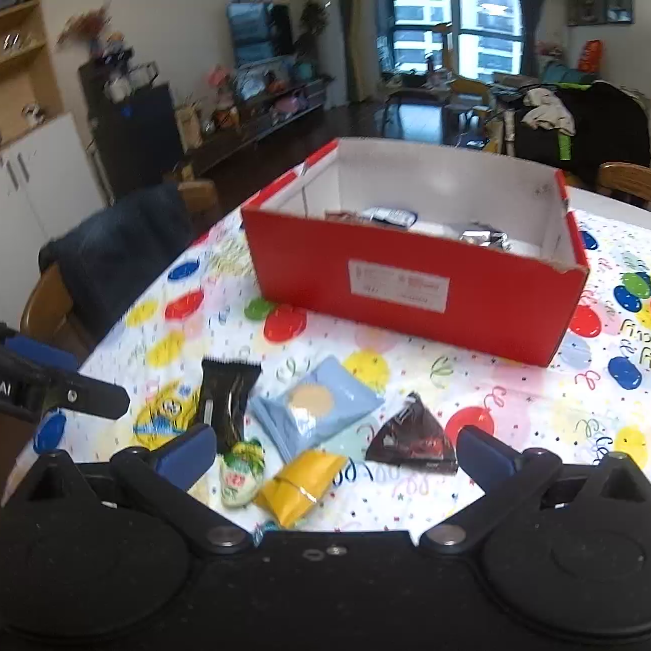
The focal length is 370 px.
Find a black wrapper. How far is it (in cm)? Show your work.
Position in the image: (228, 401)
Edge pixels: (197, 403), (246, 409)
Span in the image = sqrt((246 - 197)**2 + (409 - 403)**2) = 49 px
True span ~ 3.7 cm
Distance from the camera = focal length * true span / span in the image = 370 * 3.7 / 49 = 27.9 cm
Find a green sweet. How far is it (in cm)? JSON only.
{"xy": [241, 471], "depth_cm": 23.7}
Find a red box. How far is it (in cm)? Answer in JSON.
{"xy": [411, 281], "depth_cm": 28.1}
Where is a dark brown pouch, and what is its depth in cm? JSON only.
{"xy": [413, 438], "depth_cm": 22.7}
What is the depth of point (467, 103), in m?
3.397
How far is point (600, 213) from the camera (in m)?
0.477
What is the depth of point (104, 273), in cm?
51.4
